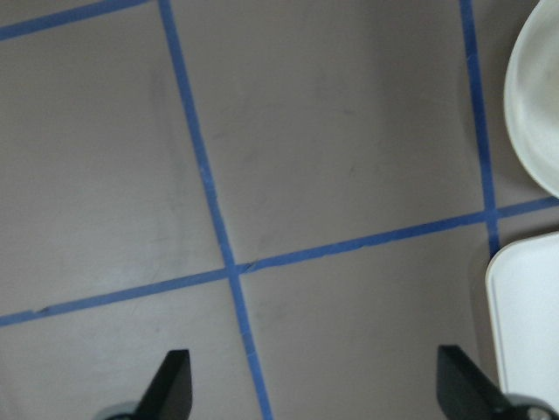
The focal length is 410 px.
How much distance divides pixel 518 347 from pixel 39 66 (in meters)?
0.50

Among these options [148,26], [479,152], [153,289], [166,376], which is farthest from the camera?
[153,289]

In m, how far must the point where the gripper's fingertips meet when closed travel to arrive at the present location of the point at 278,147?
0.22

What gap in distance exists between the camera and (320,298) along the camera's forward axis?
37.9 centimetres

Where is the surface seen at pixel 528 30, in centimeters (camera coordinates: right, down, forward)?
(19.5, -14.1, 31.7)

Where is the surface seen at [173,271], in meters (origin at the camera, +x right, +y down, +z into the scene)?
(-0.099, 0.057, 0.374)

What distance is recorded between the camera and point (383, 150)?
35.2 centimetres

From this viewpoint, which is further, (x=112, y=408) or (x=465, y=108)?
(x=112, y=408)

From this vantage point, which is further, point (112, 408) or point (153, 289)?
point (112, 408)

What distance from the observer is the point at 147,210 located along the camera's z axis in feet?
1.19

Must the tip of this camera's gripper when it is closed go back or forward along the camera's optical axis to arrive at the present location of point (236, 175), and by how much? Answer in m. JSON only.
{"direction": "forward", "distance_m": 0.196}

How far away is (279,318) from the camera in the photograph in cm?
38.3

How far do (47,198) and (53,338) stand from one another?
136 mm

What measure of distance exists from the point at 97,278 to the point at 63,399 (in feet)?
0.44

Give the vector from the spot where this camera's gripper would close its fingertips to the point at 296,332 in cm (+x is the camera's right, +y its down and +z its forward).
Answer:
(0.3, 5.8, 22.6)

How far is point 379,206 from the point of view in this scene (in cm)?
36.2

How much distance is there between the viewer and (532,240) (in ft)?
1.20

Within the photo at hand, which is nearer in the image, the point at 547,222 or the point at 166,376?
the point at 166,376

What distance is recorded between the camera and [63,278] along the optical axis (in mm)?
374

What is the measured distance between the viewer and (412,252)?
371 mm

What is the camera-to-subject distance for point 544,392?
1.307ft

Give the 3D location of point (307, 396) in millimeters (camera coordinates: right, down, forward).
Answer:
(25, 184, 400)

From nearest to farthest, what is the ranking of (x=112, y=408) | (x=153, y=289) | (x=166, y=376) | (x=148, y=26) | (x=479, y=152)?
(x=166, y=376), (x=148, y=26), (x=479, y=152), (x=153, y=289), (x=112, y=408)

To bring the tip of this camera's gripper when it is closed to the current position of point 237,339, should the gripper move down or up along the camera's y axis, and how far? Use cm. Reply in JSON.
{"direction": "down", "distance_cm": 6.5}

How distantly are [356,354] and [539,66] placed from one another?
0.982 feet

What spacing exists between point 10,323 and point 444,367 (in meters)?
0.40

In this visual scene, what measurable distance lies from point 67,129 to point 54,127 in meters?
0.01
